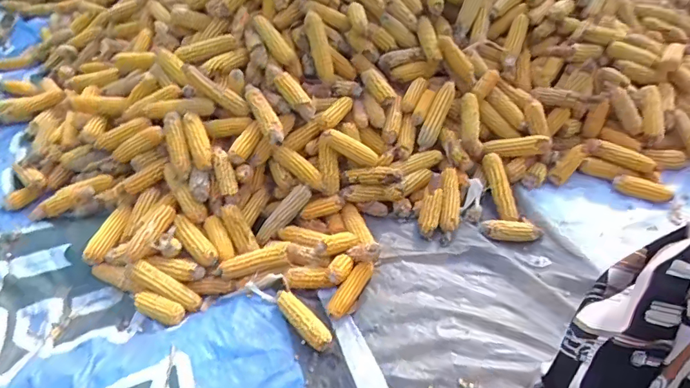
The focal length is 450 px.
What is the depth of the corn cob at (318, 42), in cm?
126.8
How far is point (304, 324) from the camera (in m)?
0.970
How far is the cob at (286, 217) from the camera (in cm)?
115.8
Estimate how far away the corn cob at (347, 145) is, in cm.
119.7
